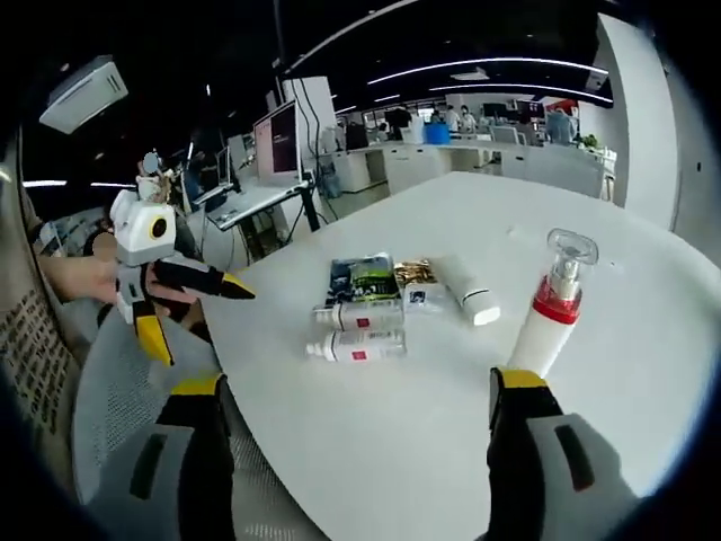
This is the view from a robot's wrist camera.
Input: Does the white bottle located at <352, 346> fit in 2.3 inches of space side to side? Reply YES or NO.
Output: YES
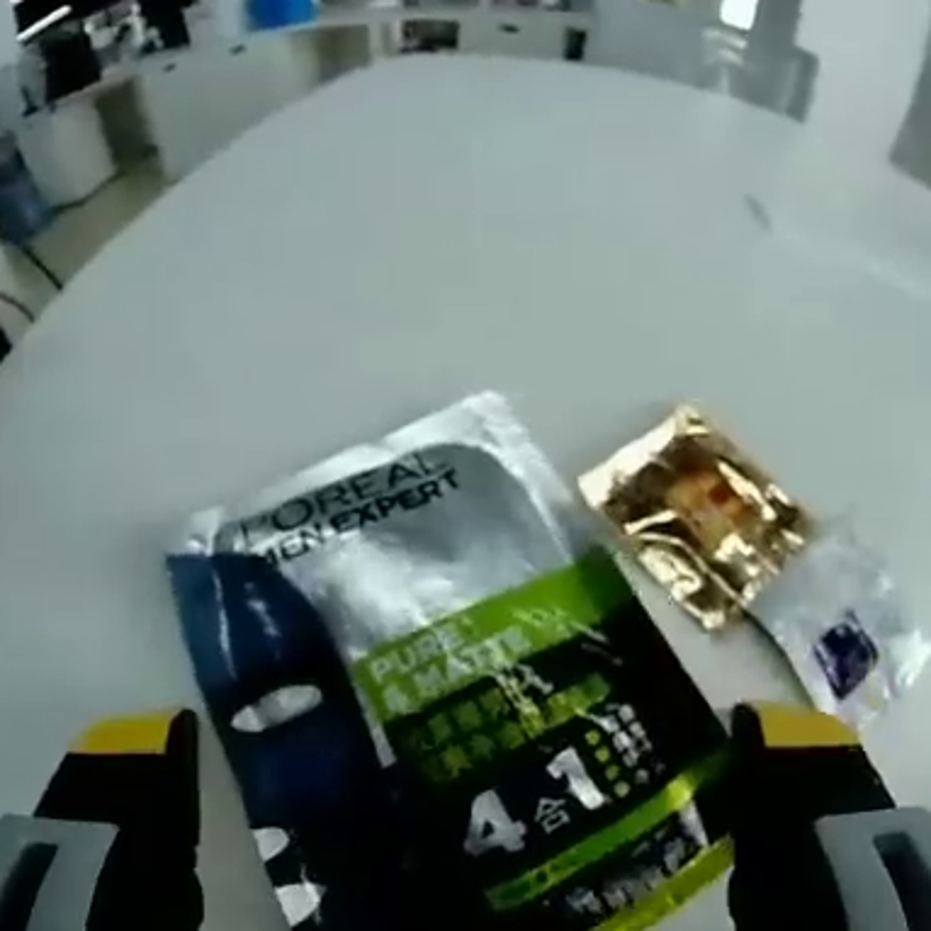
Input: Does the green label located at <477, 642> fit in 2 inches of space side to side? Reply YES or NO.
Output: YES
